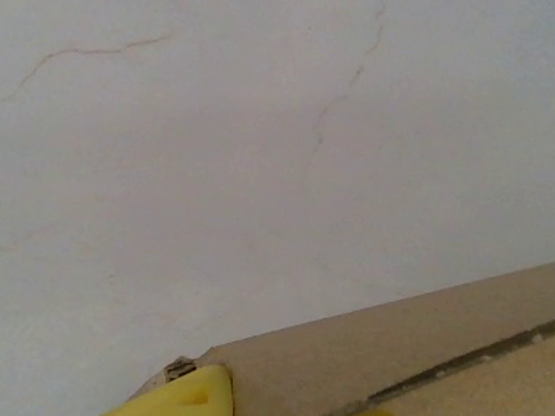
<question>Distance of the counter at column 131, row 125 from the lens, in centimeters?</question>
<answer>Estimated at 30.0 cm.</answer>
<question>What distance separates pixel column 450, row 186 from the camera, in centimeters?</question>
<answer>35.3 cm.</answer>
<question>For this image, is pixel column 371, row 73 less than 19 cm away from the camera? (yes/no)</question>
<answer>No.</answer>
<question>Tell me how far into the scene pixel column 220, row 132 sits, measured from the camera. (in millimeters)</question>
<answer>That's 317 mm.</answer>
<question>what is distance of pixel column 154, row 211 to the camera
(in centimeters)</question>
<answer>Roughly 28.5 cm.</answer>
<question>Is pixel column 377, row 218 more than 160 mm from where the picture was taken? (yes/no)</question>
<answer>Yes.</answer>
